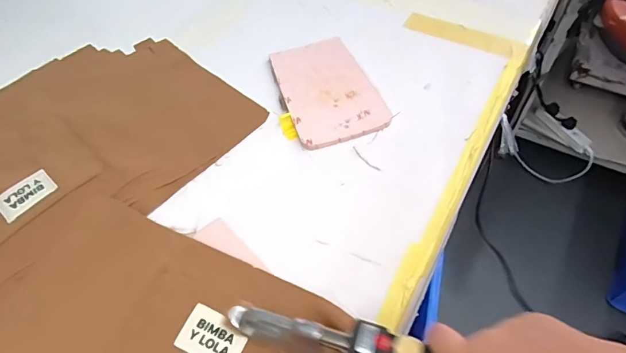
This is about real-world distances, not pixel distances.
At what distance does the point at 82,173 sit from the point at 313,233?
0.894ft

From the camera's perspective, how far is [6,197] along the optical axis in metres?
0.472

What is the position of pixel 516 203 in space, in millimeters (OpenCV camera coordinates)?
(679, 89, 1430)

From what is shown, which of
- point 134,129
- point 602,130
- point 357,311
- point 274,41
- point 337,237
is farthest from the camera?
point 602,130

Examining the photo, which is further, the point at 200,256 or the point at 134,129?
the point at 134,129

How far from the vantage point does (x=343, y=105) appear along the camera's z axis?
1.756 ft

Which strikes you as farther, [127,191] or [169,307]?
[127,191]

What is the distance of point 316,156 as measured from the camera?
500 millimetres

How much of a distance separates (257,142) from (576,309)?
3.879 ft

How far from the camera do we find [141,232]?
0.448 metres

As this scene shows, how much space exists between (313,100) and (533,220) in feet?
3.791

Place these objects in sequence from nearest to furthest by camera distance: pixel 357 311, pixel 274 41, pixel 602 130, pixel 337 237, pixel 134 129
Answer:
pixel 357 311 < pixel 337 237 < pixel 134 129 < pixel 274 41 < pixel 602 130

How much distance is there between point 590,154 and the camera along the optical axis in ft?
4.031

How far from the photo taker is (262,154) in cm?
51.1

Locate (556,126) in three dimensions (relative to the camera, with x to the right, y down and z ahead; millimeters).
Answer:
(713, -146, 1253)

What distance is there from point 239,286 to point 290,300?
52 millimetres

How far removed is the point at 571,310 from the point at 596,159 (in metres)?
0.443

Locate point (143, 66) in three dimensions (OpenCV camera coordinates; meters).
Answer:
(-0.240, -0.156, 0.606)

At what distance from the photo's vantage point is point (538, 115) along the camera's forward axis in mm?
1265

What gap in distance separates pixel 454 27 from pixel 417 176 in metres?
0.277

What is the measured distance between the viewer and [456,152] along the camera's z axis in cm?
50.1

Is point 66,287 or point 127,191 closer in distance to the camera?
point 66,287

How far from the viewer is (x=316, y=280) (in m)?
0.420
